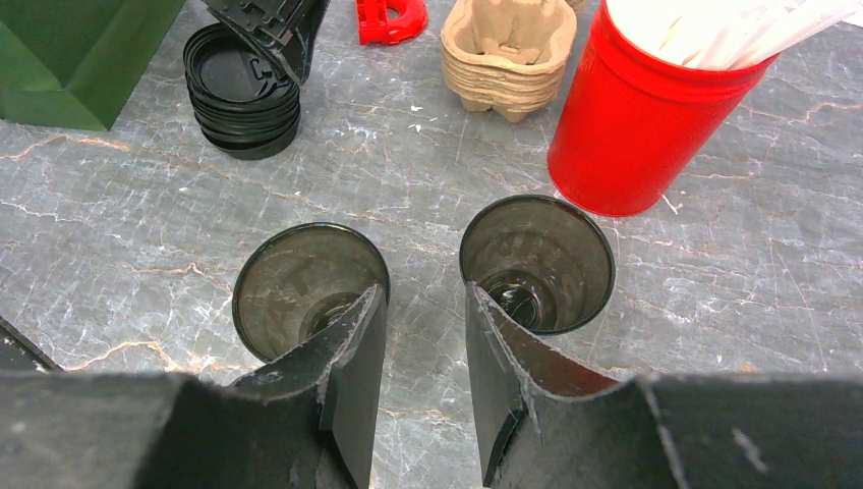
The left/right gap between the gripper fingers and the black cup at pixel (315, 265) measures 0.073 m to the left.
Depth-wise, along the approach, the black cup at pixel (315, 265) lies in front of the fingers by 0.092 m.
